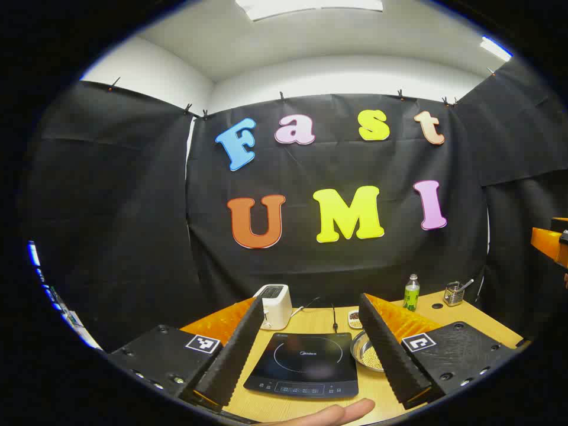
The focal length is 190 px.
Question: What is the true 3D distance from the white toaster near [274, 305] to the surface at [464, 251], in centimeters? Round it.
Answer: The distance separating the white toaster near [274, 305] and the surface at [464, 251] is roughly 98 centimeters.

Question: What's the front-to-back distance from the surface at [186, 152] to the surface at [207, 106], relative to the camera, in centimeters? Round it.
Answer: Depth-wise, the surface at [207, 106] exceeds the surface at [186, 152] by 27 centimeters.

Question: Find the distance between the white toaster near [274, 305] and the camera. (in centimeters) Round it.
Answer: The depth at the white toaster near [274, 305] is 60 centimeters.

